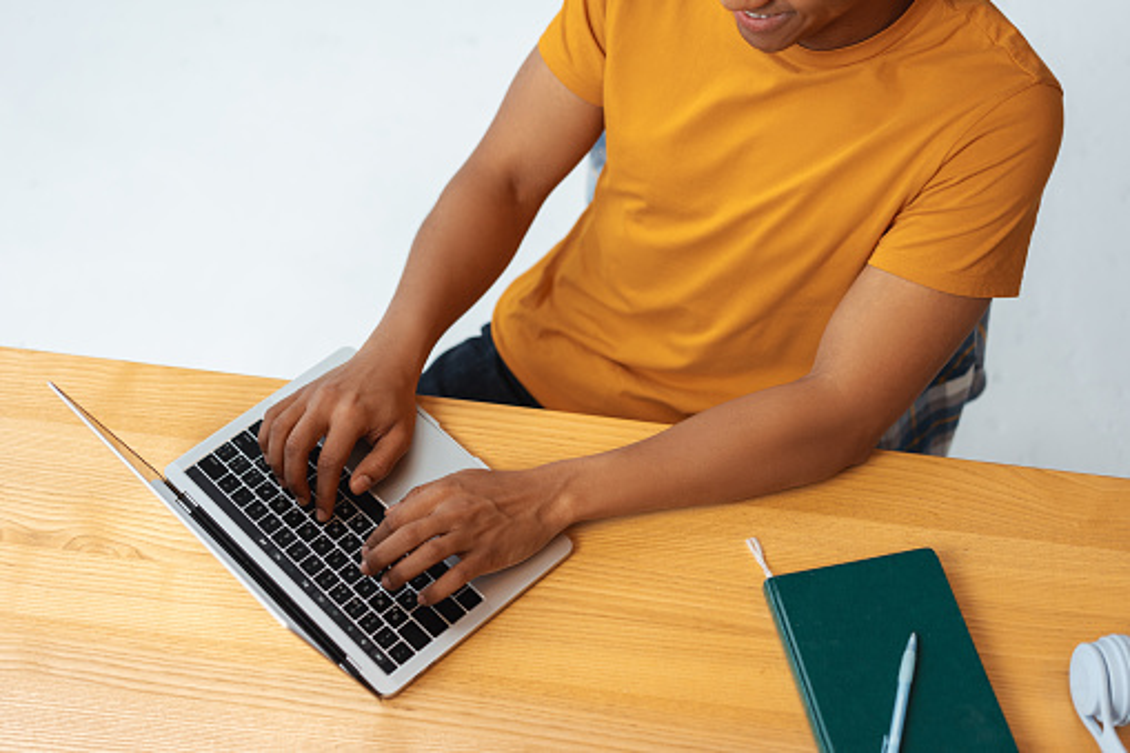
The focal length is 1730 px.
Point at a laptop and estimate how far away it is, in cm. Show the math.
Position in the image: (327, 549)
Opposite edges: (52, 385), (478, 625)
Size in the image = sqrt((478 - 52)**2 + (625 - 385)**2) = 489 px
True size ~ 40.2 cm
Distance = focal length * true size / size in the image = 1730 * 40.2 / 489 = 142.2 cm
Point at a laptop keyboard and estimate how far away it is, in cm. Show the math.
Position in the image: (329, 554)
Opposite edges: (212, 454), (431, 640)
Size in the image = sqrt((431 - 212)**2 + (640 - 454)**2) = 287 px
True size ~ 23.8 cm
Distance = focal length * true size / size in the image = 1730 * 23.8 / 287 = 143.5 cm
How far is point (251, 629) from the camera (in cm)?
138.4
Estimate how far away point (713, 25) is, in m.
1.558
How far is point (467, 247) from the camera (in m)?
1.683
